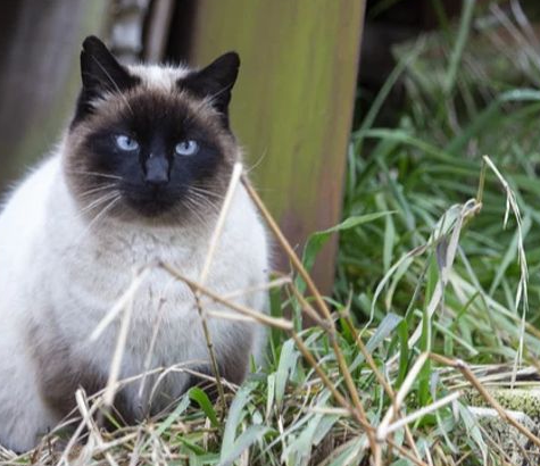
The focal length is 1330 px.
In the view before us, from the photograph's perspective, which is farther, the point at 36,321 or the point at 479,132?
the point at 479,132

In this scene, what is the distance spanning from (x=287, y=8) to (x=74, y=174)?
0.86 m

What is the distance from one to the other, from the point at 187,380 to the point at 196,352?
0.06 metres

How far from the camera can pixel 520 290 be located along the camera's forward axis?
2.52m

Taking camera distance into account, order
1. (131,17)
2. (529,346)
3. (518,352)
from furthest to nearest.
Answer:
(131,17)
(529,346)
(518,352)

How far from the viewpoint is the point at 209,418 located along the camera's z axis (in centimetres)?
233

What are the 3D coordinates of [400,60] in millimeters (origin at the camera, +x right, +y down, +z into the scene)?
(400, -528, 4070)

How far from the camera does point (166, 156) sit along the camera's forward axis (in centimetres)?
260

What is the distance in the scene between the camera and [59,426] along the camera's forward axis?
248 cm

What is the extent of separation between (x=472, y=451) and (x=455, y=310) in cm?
79

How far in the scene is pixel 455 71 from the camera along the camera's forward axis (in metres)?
3.94

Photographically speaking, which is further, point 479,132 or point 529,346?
point 479,132

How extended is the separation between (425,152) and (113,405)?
141cm

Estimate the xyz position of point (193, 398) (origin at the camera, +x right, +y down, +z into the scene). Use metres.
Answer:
(-0.14, 0.29, 2.38)

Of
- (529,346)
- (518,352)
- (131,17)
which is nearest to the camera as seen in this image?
(518,352)

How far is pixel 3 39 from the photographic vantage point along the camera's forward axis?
13.5ft

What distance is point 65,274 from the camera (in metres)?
2.67

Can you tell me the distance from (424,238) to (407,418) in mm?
1354

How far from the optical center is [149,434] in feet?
7.49

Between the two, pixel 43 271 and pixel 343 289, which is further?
pixel 343 289

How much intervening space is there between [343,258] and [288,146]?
1.14ft

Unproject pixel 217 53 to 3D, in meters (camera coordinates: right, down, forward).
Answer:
(-0.14, -0.48, 3.50)

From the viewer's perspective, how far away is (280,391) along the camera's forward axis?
2.30 m
